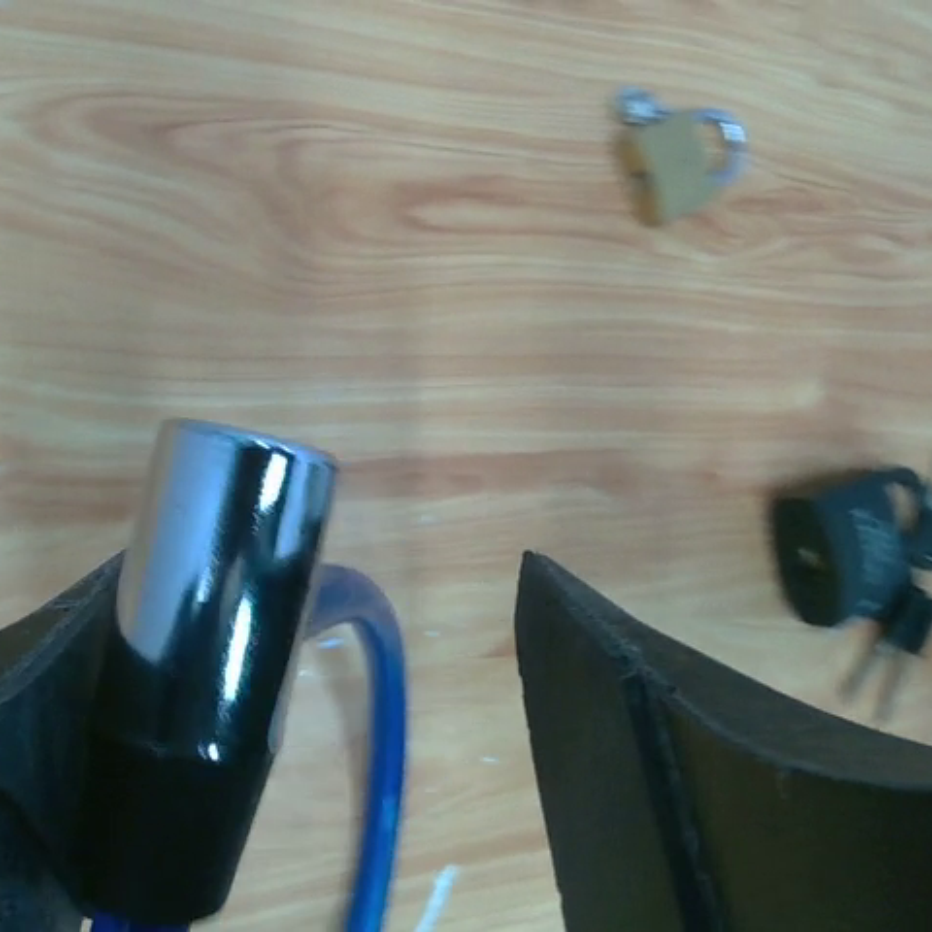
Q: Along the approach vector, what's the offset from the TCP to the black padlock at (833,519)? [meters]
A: Approximately 0.116 meters.
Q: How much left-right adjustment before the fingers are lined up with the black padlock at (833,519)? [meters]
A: Right: 0.197 meters.
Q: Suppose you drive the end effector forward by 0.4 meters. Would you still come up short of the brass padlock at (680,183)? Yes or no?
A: No.
